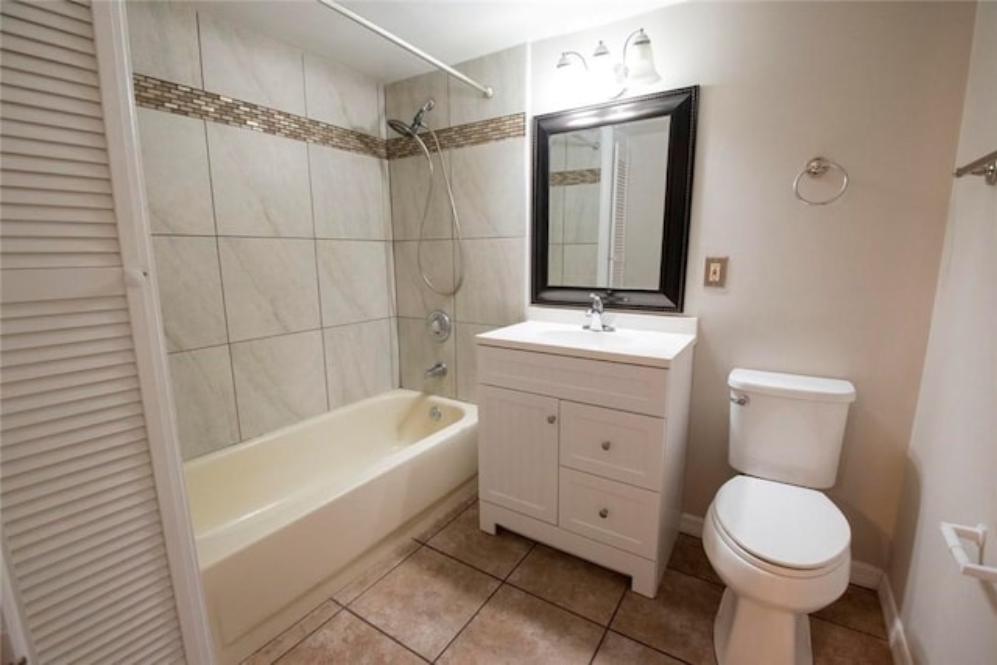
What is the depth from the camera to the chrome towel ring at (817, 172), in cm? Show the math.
Opposite edges: (792, 181), (849, 181)
True size parallel to the image plane ≈ 19.3 cm
Size in the image = 849 - 792 = 57 px
Focal length ≈ 430 px
Depth = focal length × true size / size in the image = 430 × 19.3 / 57 = 145.6 cm
